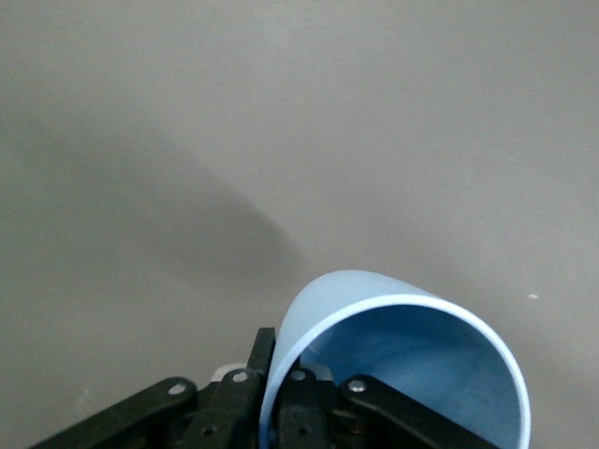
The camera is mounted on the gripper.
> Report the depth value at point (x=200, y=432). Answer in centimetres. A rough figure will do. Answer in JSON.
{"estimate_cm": 9}
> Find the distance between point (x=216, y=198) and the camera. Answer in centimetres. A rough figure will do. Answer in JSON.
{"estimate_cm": 30}
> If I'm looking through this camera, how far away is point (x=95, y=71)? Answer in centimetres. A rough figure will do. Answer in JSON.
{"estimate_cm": 29}
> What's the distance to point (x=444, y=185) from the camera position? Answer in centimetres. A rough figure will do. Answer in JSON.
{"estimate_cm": 28}
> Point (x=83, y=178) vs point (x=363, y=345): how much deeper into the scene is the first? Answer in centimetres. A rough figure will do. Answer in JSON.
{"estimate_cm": 11}
